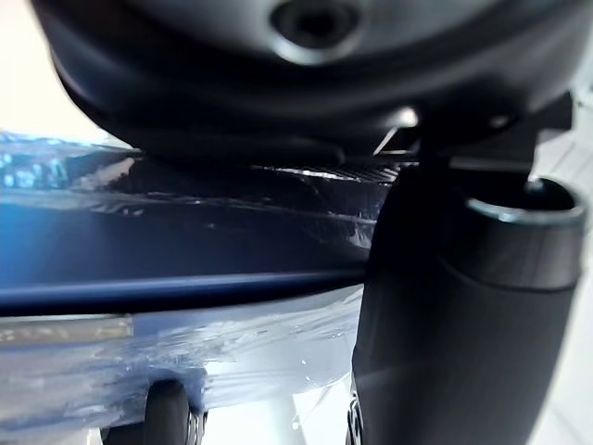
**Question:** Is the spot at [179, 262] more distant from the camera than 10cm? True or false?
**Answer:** False

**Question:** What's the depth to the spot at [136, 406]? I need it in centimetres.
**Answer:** 9.9cm

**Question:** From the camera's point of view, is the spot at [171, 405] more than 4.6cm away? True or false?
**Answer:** True

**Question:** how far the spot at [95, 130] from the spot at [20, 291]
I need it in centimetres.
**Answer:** 4.8cm

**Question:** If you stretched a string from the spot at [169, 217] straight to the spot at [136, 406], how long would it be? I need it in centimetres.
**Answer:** 7.4cm

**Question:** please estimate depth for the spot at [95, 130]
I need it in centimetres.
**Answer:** 7.8cm

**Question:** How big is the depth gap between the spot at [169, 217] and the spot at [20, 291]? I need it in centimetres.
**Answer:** 2.1cm

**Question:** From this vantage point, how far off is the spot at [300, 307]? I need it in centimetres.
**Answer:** 8.1cm

